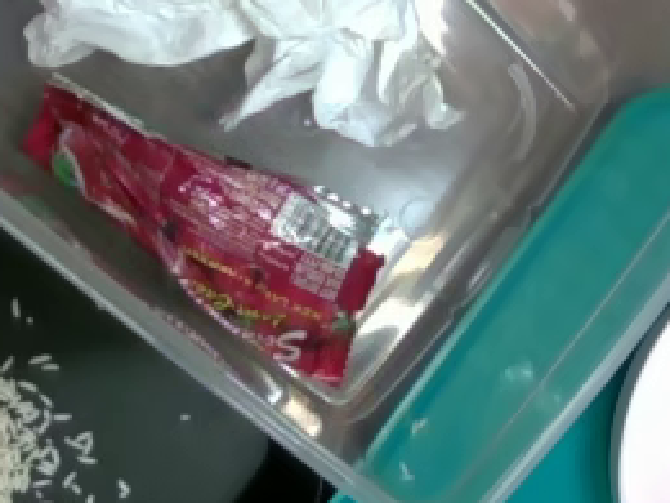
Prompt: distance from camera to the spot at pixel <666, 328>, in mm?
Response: 350 mm

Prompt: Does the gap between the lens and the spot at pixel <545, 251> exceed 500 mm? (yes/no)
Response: no

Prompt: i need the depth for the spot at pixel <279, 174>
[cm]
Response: 31 cm

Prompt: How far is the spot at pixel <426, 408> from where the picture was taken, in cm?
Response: 34 cm

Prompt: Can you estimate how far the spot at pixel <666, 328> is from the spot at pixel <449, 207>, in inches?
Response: 4 in

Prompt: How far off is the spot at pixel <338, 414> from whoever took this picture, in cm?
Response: 33 cm

